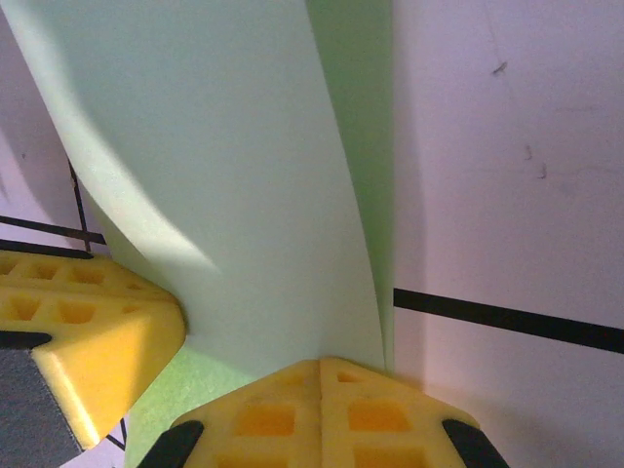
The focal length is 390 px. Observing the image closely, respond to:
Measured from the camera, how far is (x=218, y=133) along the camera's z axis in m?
0.093

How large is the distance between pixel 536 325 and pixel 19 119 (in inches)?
7.73

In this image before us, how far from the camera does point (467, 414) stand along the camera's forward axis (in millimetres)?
65

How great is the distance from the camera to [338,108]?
0.245 ft

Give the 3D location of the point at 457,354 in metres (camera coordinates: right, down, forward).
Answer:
(0.028, 0.022, 0.073)

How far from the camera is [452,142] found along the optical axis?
0.213 feet

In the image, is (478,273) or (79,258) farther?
(79,258)

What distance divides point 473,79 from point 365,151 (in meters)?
0.022

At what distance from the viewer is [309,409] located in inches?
2.64

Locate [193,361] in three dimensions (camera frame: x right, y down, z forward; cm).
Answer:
(-3.9, 4.0, 12.6)

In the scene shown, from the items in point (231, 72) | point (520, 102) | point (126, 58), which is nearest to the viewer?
point (520, 102)

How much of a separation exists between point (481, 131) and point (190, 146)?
0.232 feet

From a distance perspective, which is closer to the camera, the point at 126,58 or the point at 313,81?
the point at 313,81

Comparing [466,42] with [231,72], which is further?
[231,72]

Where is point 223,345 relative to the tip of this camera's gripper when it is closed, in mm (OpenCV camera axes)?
(-28, -2, 21)

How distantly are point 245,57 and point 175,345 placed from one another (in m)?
0.087

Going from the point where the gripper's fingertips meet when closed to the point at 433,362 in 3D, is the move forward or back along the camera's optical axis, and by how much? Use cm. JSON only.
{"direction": "back", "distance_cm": 1.7}

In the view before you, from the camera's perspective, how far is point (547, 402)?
6.6 cm

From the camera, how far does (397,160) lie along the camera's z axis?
2.80 inches

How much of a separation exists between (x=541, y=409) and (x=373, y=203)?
0.047 meters

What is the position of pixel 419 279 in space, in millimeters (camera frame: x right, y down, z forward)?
(21, 8, 74)

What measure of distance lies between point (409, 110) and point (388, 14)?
0.017m

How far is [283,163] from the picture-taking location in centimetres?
8.5

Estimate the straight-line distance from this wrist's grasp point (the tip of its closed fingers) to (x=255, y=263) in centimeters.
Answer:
3.3

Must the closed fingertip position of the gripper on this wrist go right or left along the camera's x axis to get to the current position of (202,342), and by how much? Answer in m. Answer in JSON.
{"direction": "left", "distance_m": 0.036}

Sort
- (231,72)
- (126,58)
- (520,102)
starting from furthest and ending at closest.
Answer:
(126,58)
(231,72)
(520,102)

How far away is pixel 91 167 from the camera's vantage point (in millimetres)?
132
